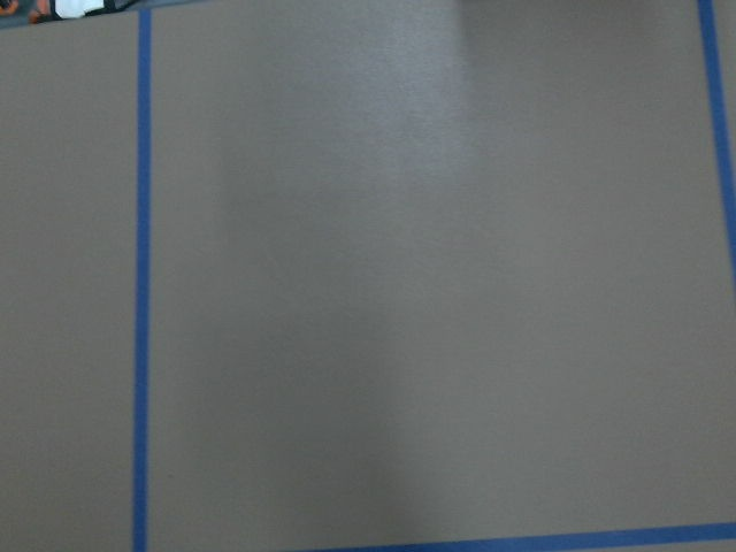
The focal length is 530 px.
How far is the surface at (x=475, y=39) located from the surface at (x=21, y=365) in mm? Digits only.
398

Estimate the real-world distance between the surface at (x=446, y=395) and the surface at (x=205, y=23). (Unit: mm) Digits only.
325

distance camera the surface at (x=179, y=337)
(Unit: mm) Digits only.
368

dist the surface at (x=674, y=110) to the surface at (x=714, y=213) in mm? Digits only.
75

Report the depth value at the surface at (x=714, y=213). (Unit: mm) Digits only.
352

